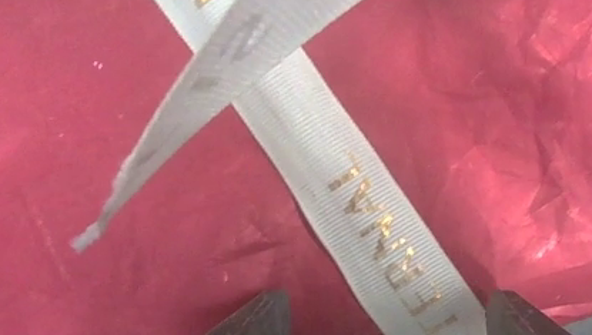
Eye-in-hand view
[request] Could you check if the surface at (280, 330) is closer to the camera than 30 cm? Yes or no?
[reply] Yes.
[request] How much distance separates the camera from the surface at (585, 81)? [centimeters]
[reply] 13.9 cm.
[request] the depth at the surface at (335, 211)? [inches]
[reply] 5.8 in.
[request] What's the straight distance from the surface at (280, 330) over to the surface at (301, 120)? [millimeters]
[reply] 49 mm.
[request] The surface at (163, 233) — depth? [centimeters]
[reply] 15.4 cm.
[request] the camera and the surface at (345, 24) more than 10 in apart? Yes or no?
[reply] No.
